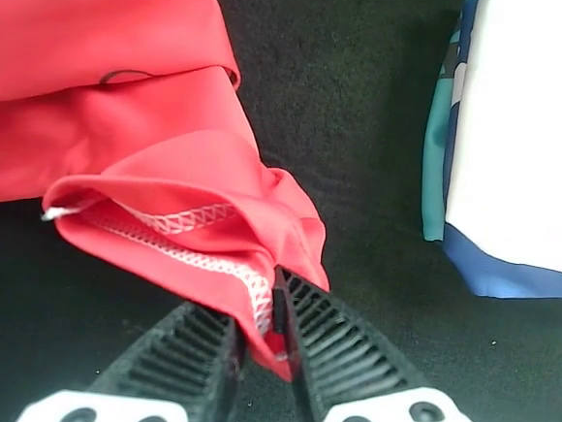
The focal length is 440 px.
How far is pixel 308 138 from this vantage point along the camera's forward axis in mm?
247

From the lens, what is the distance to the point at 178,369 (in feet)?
0.296

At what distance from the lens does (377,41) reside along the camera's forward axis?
254 mm

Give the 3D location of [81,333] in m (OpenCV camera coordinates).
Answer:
(-0.102, 0.063, 0.229)

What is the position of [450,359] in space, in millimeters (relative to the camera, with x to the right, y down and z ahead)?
(99, 87, 254)

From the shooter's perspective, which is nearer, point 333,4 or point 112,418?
point 112,418

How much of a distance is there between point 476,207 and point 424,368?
10.9cm

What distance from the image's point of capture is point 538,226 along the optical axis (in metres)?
0.195

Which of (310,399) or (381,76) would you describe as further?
(381,76)

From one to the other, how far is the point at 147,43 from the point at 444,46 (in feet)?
0.563

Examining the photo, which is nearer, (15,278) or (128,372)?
(128,372)

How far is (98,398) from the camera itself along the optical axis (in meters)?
0.078

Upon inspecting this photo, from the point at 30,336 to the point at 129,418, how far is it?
0.608 ft

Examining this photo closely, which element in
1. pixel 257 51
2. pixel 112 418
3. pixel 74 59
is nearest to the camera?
pixel 112 418

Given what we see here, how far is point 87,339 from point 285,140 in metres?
0.147

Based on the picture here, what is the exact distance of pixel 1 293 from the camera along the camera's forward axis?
225mm

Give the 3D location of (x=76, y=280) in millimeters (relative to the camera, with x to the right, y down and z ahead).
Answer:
(-105, 36, 230)

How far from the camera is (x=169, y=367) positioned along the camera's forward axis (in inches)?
3.52

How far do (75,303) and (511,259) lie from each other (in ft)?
0.699

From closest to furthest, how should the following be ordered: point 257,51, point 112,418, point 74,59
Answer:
point 112,418 → point 74,59 → point 257,51

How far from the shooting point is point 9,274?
8.88 inches

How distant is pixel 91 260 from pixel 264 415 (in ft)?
0.406

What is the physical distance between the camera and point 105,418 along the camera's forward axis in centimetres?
7.4
